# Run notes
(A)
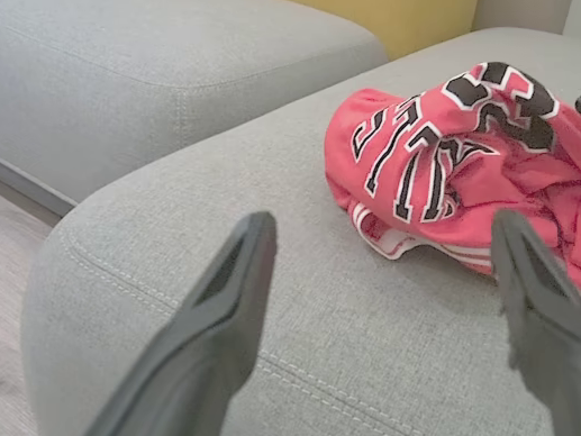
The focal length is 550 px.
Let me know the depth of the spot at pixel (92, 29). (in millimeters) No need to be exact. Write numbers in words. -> Eight hundred forty-seven millimetres.
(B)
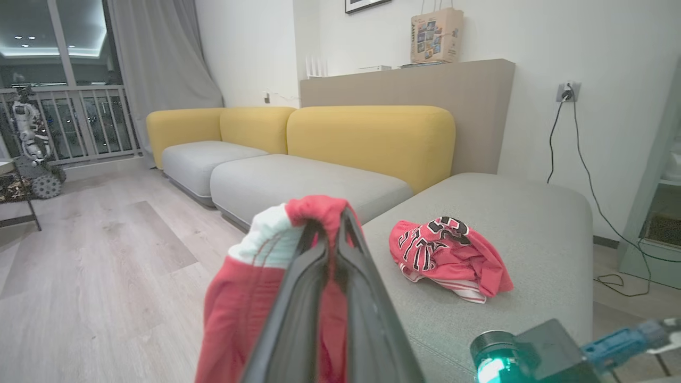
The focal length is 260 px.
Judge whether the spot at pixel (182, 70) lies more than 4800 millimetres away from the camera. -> No.
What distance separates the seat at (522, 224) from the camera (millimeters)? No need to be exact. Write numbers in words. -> Seven hundred forty-six millimetres.
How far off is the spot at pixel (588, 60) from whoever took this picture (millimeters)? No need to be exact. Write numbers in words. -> One thousand one hundred twenty-six millimetres.
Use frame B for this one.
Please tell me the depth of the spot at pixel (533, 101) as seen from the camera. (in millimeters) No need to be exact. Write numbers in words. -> One thousand three hundred three millimetres.
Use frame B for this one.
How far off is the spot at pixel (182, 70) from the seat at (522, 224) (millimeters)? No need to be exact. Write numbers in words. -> Three thousand six hundred eighty-five millimetres.
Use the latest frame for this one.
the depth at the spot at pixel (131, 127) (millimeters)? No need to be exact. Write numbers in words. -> Three thousand seventy millimetres.
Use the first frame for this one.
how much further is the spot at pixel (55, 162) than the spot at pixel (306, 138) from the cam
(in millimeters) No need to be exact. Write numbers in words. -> Three hundred forty-three millimetres.
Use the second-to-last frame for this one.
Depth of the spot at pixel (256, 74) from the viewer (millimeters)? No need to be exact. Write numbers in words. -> Seven hundred eighty-nine millimetres.
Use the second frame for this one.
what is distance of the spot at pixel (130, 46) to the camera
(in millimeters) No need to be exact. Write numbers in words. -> Two thousand seven hundred sixty-six millimetres.
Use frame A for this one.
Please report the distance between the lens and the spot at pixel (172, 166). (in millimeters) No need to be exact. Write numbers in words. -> Five hundred thirteen millimetres.
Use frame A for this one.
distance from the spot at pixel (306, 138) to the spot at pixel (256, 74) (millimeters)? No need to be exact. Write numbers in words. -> Two hundred eighty-six millimetres.
